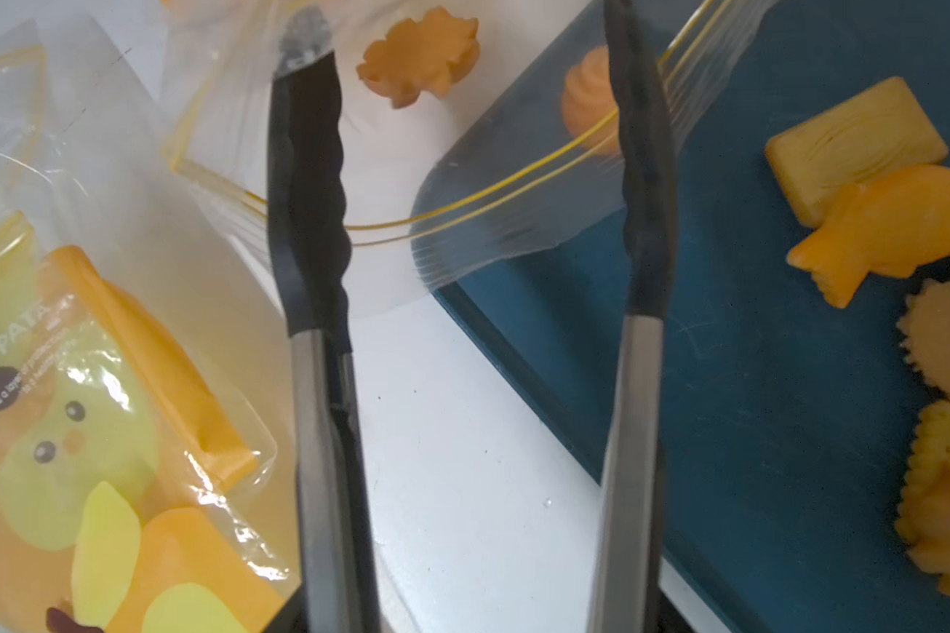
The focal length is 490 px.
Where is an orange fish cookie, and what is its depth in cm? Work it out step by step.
Position in the image: (896, 221)
Opposite edges: (863, 184), (907, 277)
Apparent size = √((907 − 863)² + (277 − 184)²) = 103 px
Real size ≈ 3.6 cm
Distance = focal length × real size / apparent size = 490 × 3.6 / 103 = 17.1 cm
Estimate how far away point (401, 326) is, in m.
0.199
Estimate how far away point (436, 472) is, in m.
0.193
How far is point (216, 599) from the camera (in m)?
0.169
